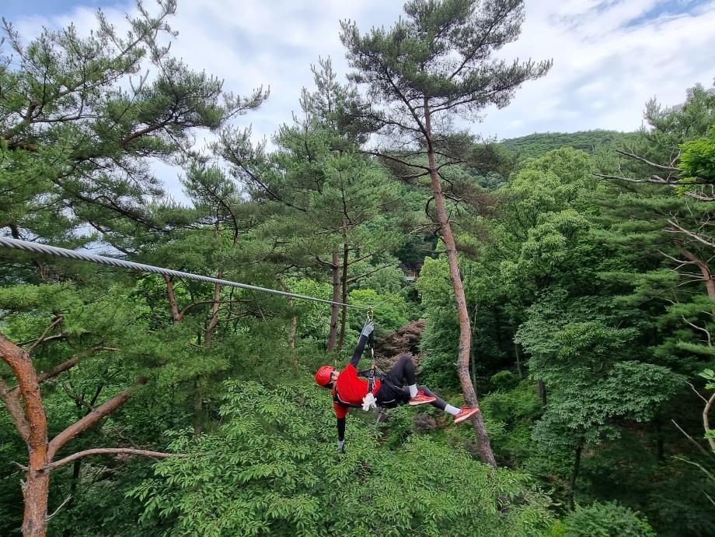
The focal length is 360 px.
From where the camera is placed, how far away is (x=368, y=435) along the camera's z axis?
5.98 m

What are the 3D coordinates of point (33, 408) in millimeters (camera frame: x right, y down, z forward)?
(-3658, 1582, 4113)

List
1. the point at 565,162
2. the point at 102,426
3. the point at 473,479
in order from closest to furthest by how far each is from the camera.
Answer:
the point at 473,479 → the point at 102,426 → the point at 565,162

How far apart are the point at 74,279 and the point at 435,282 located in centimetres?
1230

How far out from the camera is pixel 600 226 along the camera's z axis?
32.4ft

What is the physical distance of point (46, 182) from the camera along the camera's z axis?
15.0 feet

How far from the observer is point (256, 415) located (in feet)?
17.6

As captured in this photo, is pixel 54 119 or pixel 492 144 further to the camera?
pixel 492 144

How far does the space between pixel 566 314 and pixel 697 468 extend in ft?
13.7

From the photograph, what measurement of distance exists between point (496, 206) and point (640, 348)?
499 cm

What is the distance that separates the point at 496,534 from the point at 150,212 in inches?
319

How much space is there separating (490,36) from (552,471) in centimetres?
1107

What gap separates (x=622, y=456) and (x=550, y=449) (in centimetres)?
167

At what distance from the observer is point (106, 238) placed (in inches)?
279

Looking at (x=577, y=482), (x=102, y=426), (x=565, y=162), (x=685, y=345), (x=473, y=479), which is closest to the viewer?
(x=473, y=479)

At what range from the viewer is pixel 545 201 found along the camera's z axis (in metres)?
11.3

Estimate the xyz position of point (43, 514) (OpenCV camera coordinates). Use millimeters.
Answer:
(-3593, 2818, 4180)

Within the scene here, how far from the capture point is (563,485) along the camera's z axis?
31.6ft

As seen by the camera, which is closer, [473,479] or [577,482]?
[473,479]

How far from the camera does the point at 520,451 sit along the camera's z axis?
10484 millimetres

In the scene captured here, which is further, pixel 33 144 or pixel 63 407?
pixel 63 407

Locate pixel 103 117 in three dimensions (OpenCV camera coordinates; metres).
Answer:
(-4.24, -2.51, 6.10)

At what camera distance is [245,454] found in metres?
4.48
